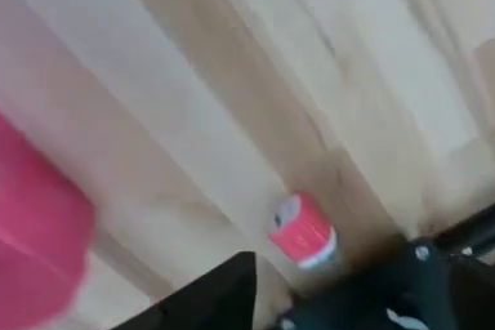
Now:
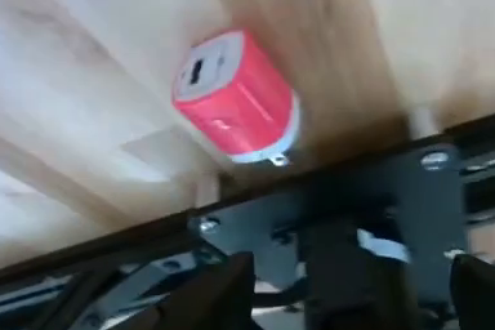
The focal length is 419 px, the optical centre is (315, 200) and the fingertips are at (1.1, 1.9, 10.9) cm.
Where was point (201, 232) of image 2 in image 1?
out of view
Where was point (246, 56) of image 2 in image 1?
[301, 206]
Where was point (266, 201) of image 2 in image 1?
[324, 302]
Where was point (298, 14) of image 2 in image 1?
[325, 186]
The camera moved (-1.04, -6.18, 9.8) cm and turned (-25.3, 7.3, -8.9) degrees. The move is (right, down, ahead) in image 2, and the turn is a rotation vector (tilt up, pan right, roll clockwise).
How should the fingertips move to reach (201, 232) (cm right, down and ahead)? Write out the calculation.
Same point in image 1: out of view, so can't triangulate
Depth ≈ 19.6 cm
Right of the camera = (x - centre x) * depth / focal length = (201 - 315) * 19.6 / 419 = -5.3 cm
Down from the camera = (y - centre y) * depth / focal length = (232 - 200) * 19.6 / 419 = 1.5 cm
Offset = (right, down, depth) - fingertips = (-5.3, 1.5, 19.6) - (1.1, 1.9, 10.9) = (-6.4, -0.4, 8.7) cm
Between the fingers? no
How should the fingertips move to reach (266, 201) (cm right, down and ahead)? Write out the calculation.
Same point in image 1: (324, 302)
Lens distortion: small
With the camera's turn undone = (324, 302) rotated by (25.3, -7.3, 8.9) degrees = (269, 110)
Parallax in y = 110 - 201 = -91 px
Pixels from centre = 110 - 200 = -90 px
Depth = (focal length * move down - pixels from centre * move ahead) / parallax = (419 * (-6.18) - (-90) * 9.8) / (-91) = (-2589.42 - (-882)) / (-91) = -1707.42 / (-91) = 18.8 cm
Right of the camera = (x - centre x) * depth / focal length = (266 - 315) * 18.8 / 419 = -2.2 cm
Down from the camera = (y - centre y) * depth / focal length = (201 - 200) * 18.8 / 419 = 0.0 cm
Offset = (right, down, depth) - fingertips = (-2.2, 0.0, 18.8) - (1.1, 1.9, 10.9) = (-3.3, -1.9, 7.9) cm
Between the fingers? no
